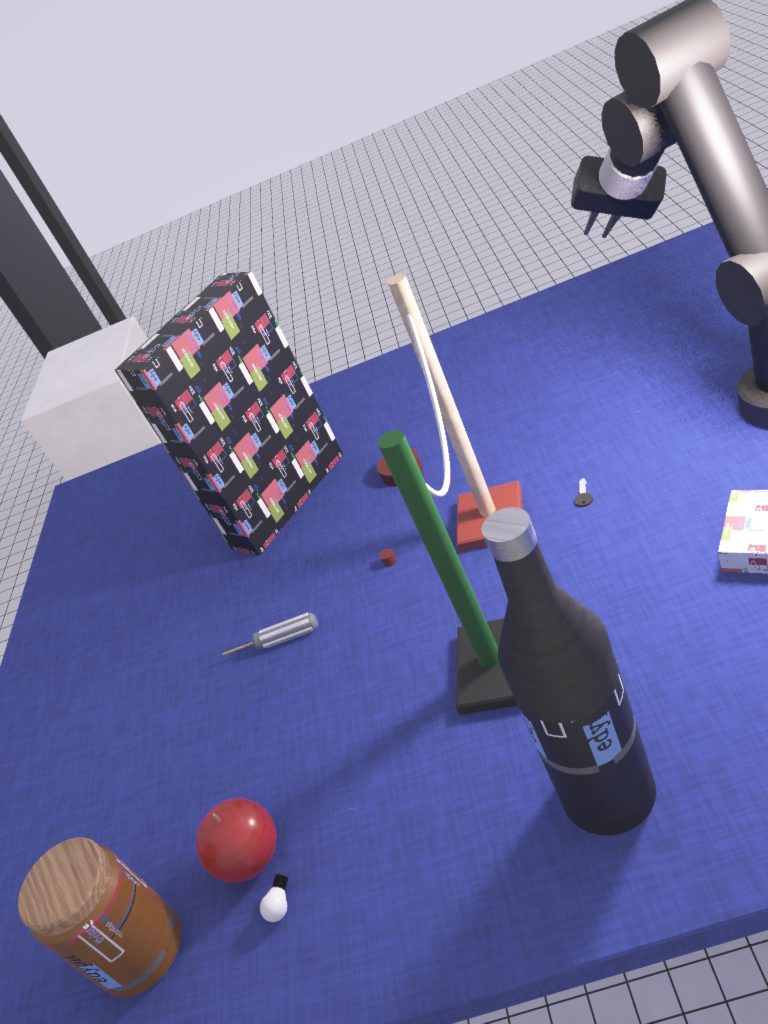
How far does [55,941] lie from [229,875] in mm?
141

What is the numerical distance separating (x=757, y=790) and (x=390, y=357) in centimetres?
88.1

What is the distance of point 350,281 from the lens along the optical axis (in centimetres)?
346.7

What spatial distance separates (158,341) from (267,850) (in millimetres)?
557

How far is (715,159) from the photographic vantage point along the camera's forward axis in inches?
33.18

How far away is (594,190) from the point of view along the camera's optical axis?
1.037 m

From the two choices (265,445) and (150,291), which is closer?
(265,445)

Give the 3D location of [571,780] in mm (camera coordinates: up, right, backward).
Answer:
(-196, 137, -653)

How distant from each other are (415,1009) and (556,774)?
0.647 ft

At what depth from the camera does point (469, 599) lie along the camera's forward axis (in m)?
0.785

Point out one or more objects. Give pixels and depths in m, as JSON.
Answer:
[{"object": "jar", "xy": [100, 917], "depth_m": 0.678}, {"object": "bulb", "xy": [275, 900], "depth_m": 0.733}]

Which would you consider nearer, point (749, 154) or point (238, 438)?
point (749, 154)

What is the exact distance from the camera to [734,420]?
0.992 metres

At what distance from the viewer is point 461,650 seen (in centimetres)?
86.8

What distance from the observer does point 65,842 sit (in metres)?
0.718

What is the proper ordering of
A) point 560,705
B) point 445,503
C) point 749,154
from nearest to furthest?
1. point 560,705
2. point 749,154
3. point 445,503

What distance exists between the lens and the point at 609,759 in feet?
2.079

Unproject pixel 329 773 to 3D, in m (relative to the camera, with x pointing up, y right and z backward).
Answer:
(-0.244, -0.051, -0.835)
